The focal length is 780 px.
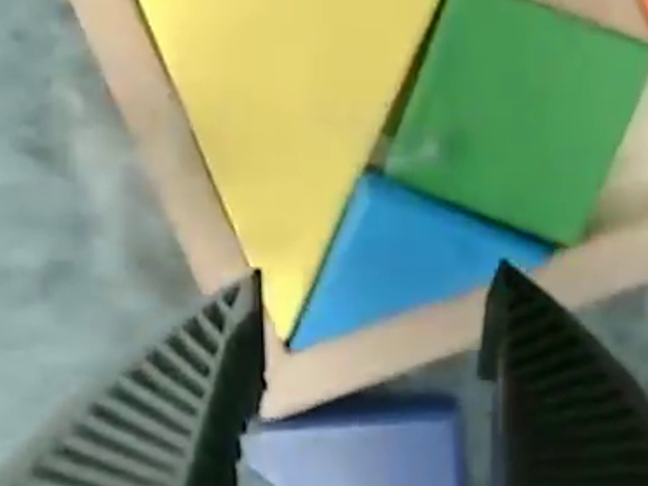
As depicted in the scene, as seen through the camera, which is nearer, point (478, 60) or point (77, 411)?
point (77, 411)

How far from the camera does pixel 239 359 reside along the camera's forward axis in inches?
4.42

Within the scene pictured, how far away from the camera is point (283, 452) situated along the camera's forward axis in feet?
0.49

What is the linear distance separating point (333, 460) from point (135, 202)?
2.37 inches

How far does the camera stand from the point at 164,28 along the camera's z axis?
0.13 metres

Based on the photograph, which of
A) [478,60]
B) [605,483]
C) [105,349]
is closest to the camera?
[605,483]

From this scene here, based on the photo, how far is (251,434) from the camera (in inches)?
5.90

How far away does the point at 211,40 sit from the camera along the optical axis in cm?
13.0

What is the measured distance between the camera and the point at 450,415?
0.14 meters

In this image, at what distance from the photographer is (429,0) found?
0.12 m

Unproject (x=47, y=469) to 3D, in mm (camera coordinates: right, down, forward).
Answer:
(-30, 24, 88)

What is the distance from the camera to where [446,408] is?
146mm

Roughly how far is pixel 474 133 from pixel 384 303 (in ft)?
0.11

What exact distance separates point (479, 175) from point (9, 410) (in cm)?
10.2

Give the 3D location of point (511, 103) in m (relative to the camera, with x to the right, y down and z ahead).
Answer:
(0.031, -0.023, 0.128)

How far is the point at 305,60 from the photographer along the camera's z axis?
12.9 cm

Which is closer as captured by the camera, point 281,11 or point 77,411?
point 77,411

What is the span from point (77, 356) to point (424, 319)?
0.221 ft

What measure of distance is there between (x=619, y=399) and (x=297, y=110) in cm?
6.7

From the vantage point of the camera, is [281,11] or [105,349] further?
[105,349]

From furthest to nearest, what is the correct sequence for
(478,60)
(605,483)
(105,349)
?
(105,349) → (478,60) → (605,483)

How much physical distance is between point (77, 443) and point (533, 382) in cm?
5.5

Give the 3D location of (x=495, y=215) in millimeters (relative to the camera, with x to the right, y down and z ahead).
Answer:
(29, -5, 133)
